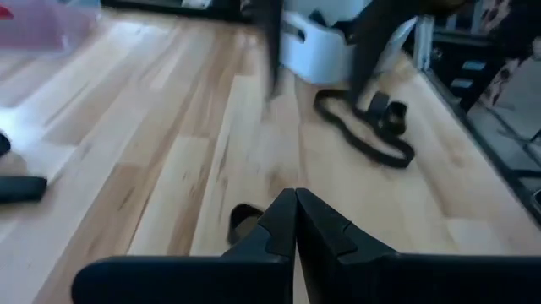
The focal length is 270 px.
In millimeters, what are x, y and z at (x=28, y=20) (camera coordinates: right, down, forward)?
(-306, -168, 340)

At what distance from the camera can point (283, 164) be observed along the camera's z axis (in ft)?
0.92

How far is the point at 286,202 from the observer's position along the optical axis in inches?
3.55

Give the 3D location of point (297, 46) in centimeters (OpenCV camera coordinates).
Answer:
(3.6, -15.6, 39.3)

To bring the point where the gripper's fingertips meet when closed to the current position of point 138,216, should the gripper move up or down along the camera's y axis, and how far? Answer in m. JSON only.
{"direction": "down", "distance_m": 0.031}

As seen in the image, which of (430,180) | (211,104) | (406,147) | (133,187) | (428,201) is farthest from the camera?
(211,104)

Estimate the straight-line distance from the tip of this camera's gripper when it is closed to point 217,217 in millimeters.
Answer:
134

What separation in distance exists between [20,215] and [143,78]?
0.716 ft

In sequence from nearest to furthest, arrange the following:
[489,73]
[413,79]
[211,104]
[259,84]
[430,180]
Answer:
1. [430,180]
2. [211,104]
3. [259,84]
4. [413,79]
5. [489,73]

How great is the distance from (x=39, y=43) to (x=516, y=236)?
592 millimetres

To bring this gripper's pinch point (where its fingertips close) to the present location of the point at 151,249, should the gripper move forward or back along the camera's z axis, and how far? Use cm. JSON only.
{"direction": "forward", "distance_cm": 9.2}

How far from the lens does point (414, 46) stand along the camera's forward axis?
50.7cm

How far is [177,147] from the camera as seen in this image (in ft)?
0.92

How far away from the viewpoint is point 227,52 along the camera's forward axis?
1.467 feet

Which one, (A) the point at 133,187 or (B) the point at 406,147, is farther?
(B) the point at 406,147

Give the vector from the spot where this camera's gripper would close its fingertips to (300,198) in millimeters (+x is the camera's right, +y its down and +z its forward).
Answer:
(0, -4, -15)

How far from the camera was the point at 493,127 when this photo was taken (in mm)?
2071

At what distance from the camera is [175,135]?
0.29 meters

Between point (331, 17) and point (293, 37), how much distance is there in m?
0.12

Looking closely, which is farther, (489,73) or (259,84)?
(489,73)

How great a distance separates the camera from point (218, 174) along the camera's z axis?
26.0 centimetres

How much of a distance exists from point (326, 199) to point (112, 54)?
0.37m

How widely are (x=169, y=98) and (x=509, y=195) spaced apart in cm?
39.6

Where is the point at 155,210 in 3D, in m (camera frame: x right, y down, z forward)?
(-0.097, 0.047, 0.225)

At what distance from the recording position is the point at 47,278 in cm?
18.0

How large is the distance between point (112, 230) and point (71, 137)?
12.8cm

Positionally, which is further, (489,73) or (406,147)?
(489,73)
